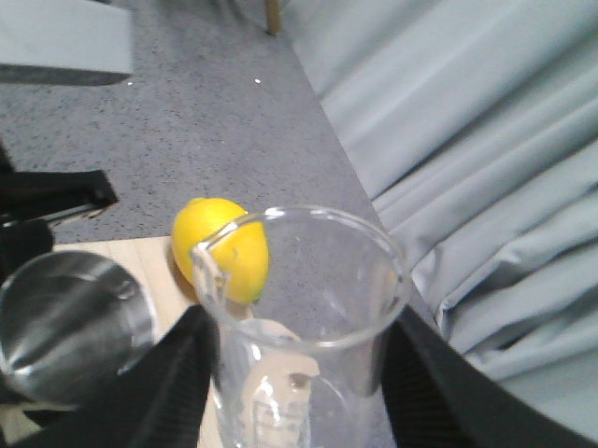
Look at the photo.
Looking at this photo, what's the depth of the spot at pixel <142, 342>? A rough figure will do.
0.14m
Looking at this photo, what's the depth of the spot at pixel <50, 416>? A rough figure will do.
0.15m
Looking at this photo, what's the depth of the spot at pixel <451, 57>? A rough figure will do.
0.60m
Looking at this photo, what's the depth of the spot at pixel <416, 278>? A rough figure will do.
0.64m
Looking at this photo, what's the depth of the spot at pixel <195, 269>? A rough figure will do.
0.12m
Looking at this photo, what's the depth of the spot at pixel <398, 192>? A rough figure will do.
0.66m
